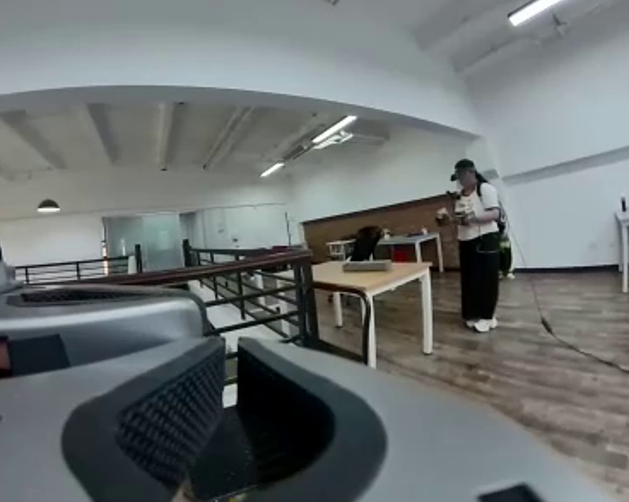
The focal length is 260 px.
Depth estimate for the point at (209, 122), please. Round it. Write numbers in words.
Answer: Four hundred fifty-three centimetres.
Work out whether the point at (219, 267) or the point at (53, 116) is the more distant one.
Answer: The point at (53, 116).
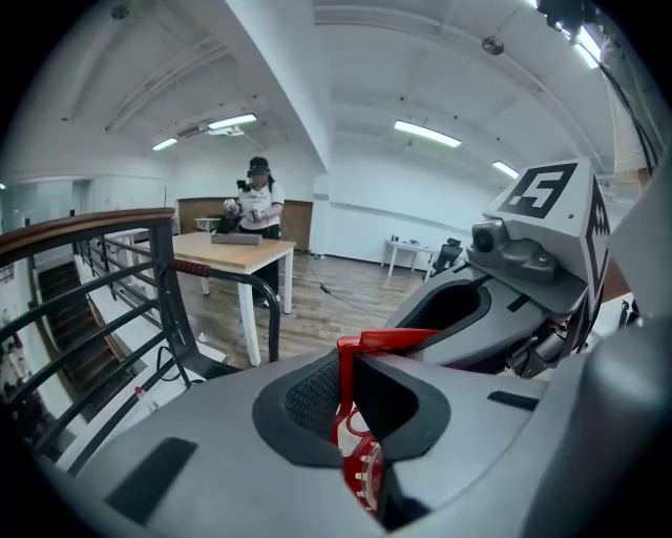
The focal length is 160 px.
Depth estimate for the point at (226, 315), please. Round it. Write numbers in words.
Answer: One hundred thirty-nine centimetres.
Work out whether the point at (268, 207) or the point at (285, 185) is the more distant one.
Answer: The point at (285, 185).
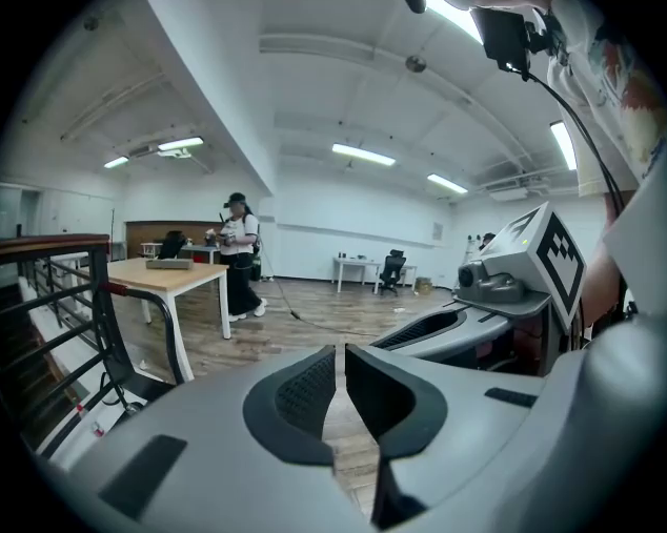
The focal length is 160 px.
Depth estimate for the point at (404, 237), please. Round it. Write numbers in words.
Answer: Four hundred fifty-three centimetres.
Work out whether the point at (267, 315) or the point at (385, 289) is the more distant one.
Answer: The point at (385, 289).
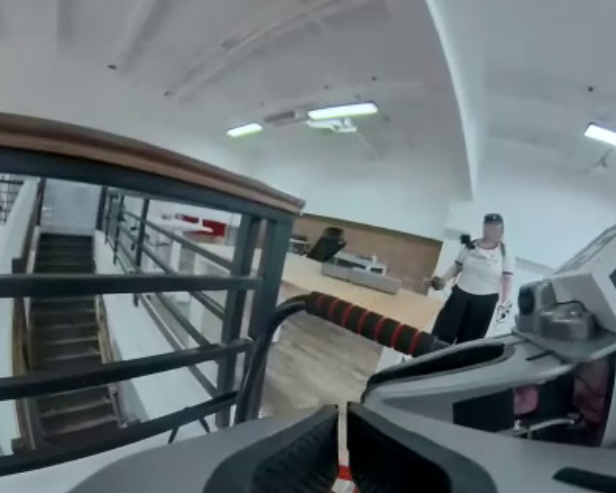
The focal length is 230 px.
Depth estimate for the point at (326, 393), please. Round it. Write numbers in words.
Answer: One hundred thirty-two centimetres.
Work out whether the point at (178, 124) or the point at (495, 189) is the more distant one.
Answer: The point at (178, 124).
